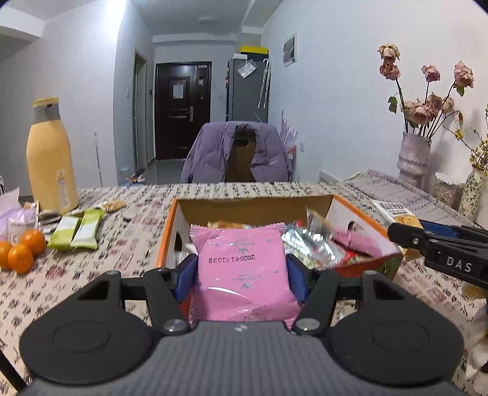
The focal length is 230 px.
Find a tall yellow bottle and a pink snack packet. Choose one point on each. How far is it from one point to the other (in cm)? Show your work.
Tall yellow bottle: pixel (49, 165), depth ~ 40.5 cm
Pink snack packet: pixel (243, 284), depth ~ 12.7 cm
Gap in the image plane ~ 49.2 cm
Depth gap = 40.5 - 12.7 = 27.8 cm
Straight-line distance = sqrt(gap in the image plane**2 + depth gap**2) = sqrt(49.2**2 + 27.8**2) = 56.5 cm
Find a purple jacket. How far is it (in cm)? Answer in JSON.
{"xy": [206, 162], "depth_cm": 121.7}
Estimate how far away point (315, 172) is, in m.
1.770
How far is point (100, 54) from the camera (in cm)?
188.3
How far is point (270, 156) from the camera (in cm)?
126.5
